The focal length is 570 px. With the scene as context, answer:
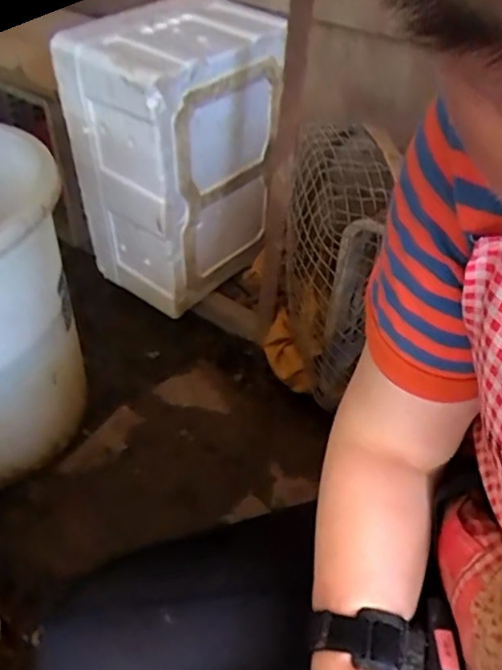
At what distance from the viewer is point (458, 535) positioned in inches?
14.60

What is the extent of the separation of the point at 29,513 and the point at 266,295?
558 millimetres

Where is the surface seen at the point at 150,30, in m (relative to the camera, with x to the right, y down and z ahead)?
(-0.179, -0.542, 1.018)

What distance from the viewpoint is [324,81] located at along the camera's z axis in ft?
3.15

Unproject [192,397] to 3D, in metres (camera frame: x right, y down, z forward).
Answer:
(-0.115, 0.124, 1.127)

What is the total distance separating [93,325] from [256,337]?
0.41 m

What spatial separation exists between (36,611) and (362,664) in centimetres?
66.3

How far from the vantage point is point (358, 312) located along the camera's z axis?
0.98m

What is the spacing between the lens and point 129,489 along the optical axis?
0.99 meters

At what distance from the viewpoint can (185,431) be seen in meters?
1.07

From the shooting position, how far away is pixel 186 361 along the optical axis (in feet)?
3.98

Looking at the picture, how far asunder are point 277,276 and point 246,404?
258mm

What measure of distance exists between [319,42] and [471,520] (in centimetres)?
83.1

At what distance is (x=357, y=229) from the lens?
81.6 centimetres

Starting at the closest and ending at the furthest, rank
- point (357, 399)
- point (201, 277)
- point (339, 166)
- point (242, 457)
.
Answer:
point (357, 399)
point (339, 166)
point (242, 457)
point (201, 277)

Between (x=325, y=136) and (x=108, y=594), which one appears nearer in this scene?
(x=108, y=594)

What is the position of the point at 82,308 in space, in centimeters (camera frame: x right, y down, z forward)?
(-39.5, -6.1, 134.4)

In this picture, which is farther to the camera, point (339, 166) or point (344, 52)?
point (344, 52)

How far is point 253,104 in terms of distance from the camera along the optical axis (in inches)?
40.63

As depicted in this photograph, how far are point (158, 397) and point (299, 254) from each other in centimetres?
44.3

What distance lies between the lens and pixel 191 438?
106.4 centimetres

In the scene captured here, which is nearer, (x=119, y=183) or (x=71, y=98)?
(x=71, y=98)

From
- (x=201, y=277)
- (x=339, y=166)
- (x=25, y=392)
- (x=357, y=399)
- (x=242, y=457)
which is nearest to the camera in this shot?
(x=357, y=399)
